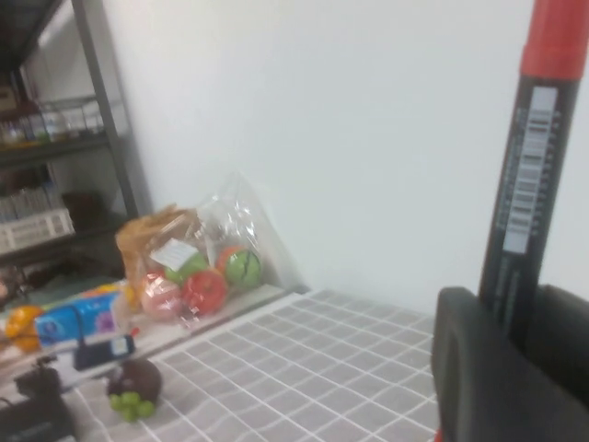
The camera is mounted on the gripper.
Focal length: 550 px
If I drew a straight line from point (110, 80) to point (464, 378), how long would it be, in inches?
67.4 in
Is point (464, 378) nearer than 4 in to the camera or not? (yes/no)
yes
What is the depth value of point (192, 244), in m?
1.138 m
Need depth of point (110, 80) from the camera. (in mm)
1640 mm
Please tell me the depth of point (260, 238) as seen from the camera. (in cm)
111.3 cm
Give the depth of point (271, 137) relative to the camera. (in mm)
1008 mm
